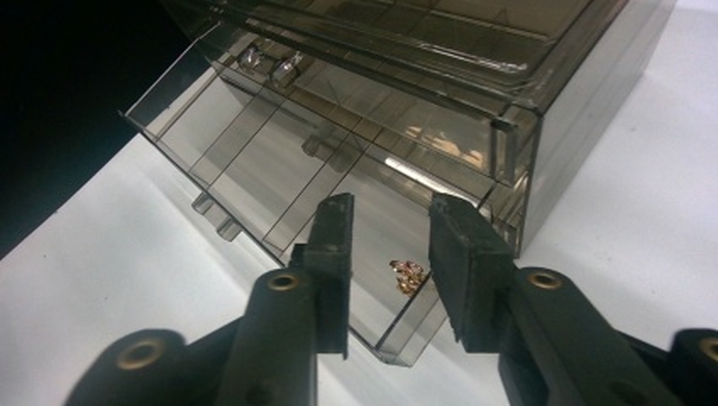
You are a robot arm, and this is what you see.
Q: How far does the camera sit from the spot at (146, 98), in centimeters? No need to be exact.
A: 23
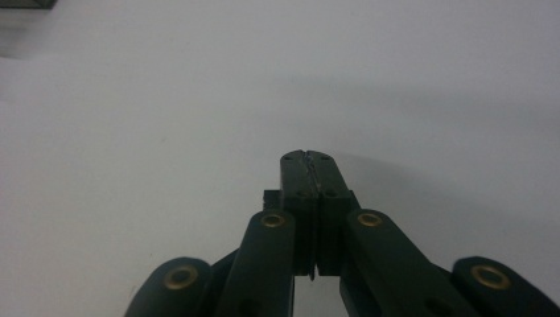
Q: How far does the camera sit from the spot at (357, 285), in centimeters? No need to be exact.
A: 7
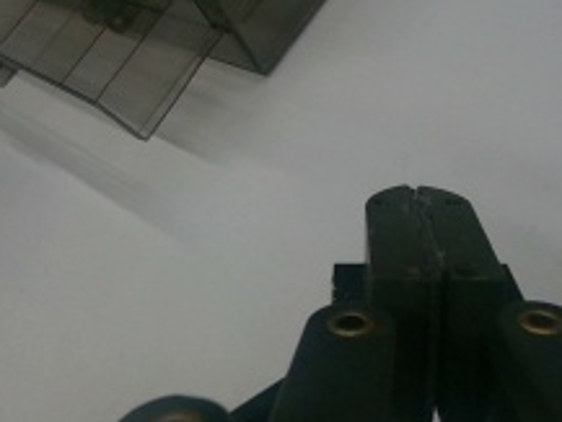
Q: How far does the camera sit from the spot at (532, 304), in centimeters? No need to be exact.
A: 7
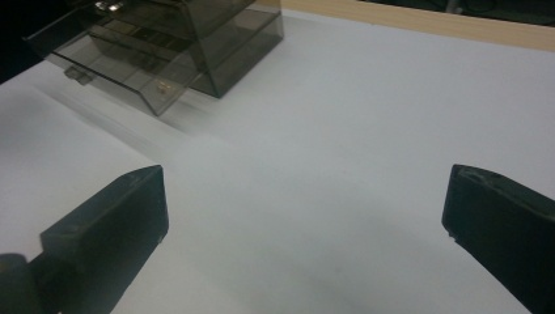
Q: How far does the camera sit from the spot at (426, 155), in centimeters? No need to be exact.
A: 23
